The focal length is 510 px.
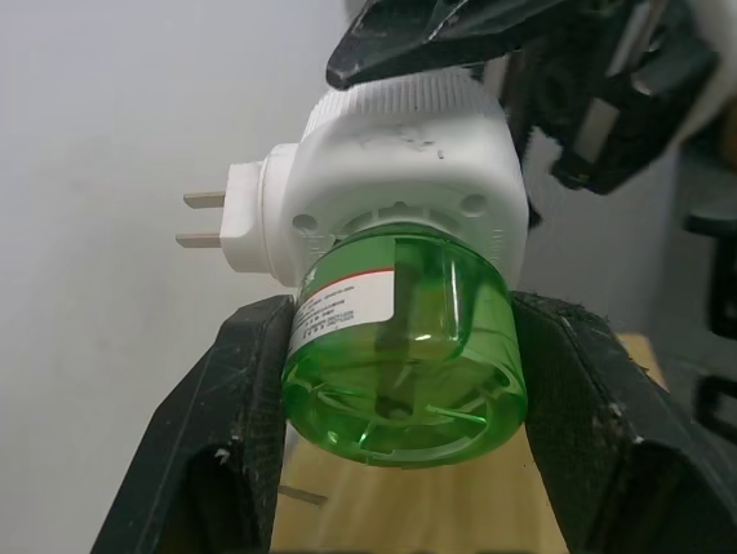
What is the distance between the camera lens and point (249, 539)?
0.065m

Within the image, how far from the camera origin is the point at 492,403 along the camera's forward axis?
78 mm

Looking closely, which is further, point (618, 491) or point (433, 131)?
point (433, 131)

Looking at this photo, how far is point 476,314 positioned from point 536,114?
0.088 m

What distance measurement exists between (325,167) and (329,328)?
30 millimetres

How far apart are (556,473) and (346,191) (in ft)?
0.184

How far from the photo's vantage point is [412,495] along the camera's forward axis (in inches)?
14.36

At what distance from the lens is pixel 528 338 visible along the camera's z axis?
0.086 metres

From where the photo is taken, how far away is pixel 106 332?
245 millimetres

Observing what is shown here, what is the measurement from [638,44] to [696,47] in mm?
24

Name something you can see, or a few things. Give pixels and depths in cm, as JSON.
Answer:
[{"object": "green liquid bottle", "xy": [399, 350], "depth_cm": 7.3}]

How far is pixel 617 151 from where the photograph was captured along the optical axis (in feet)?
0.445

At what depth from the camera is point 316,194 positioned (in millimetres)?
91

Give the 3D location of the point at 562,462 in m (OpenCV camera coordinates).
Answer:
(0.028, 0.027, 0.073)

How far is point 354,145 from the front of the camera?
91 millimetres

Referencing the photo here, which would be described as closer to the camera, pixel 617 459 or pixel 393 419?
pixel 617 459

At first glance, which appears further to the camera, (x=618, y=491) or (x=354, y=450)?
(x=354, y=450)

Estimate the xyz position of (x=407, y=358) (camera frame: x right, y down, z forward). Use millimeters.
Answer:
(5, 12, 73)
